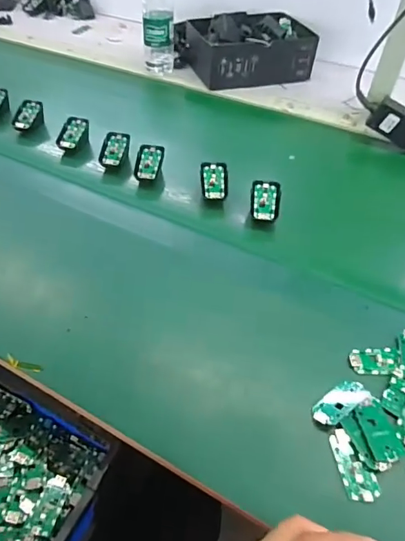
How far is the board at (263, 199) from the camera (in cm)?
64.0
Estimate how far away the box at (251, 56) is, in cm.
94.5
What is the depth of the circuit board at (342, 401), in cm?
44.5
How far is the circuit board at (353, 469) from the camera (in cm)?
41.1
